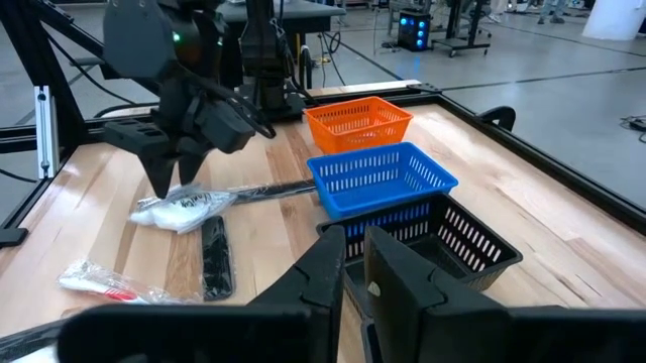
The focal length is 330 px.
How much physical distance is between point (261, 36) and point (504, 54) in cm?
481.2

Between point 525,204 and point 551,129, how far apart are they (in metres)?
2.58

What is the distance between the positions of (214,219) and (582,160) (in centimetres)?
252.3

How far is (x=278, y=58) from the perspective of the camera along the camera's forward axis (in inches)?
23.13

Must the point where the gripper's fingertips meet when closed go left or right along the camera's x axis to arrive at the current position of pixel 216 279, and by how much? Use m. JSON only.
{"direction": "left", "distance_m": 0.119}

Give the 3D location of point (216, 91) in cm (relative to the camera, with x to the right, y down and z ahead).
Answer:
(-11.3, -9.7, 34.6)

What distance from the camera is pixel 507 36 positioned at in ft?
16.73

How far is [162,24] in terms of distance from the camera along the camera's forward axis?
267mm

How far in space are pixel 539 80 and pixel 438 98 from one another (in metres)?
3.56

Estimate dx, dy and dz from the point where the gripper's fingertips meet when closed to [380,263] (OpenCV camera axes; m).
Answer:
(0.004, 0.002, -0.024)

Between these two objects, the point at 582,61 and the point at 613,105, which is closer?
the point at 613,105

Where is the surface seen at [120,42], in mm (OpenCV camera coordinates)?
(-171, -118, 276)

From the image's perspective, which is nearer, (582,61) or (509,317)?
(509,317)

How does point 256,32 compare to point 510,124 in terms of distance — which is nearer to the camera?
point 256,32

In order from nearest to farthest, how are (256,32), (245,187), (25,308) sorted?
1. (25,308)
2. (245,187)
3. (256,32)

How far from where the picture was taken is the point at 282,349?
0.121ft

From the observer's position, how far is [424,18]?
4404 millimetres

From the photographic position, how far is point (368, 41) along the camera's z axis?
480.1cm

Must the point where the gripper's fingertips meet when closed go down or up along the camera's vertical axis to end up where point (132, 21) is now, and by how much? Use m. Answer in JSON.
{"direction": "up", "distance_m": 0.152}

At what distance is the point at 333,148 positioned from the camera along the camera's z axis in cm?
50.5

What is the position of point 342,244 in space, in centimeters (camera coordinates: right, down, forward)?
(0.5, 1.7, 9.0)

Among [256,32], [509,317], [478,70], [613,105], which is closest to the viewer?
[509,317]

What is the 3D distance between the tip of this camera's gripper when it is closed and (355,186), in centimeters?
34.9

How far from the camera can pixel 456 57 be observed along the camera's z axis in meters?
4.27

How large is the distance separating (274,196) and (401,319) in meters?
0.39

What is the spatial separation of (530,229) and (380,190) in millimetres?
188

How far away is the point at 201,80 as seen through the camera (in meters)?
0.34
